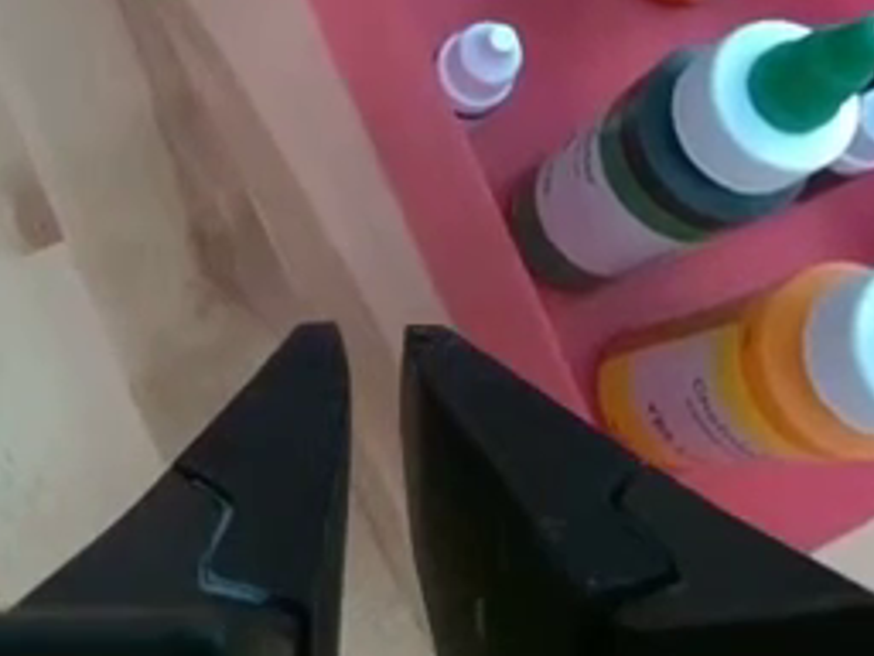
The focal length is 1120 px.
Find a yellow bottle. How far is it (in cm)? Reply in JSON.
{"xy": [858, 360], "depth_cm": 17.6}
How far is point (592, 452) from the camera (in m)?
0.08
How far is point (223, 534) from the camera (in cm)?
6.7
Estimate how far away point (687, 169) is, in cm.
19.8
